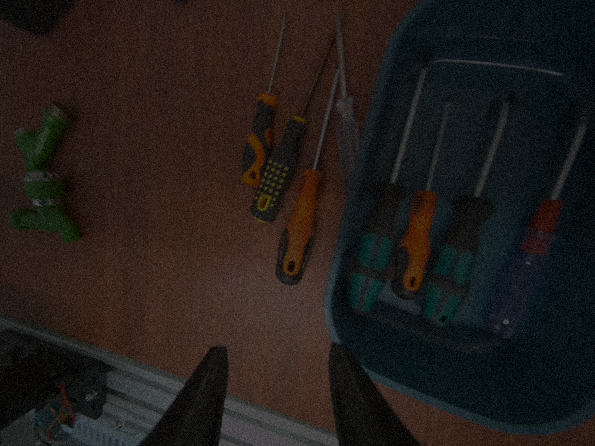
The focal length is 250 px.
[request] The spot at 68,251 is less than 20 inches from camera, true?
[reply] yes
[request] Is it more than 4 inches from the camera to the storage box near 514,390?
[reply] yes
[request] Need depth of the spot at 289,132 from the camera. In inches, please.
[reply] around 9.1 inches
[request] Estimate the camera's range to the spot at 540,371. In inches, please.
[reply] around 7.2 inches
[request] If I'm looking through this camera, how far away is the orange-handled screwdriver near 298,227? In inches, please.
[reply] around 8.9 inches
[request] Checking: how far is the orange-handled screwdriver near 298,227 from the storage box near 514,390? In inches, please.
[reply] around 7.3 inches
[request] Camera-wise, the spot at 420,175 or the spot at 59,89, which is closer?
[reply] the spot at 420,175
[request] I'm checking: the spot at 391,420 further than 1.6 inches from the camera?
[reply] yes
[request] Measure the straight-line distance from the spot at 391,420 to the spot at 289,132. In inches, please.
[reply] around 8.3 inches
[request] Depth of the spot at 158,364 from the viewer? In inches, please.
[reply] around 11.7 inches
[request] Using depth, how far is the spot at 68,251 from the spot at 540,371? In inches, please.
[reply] around 19.3 inches
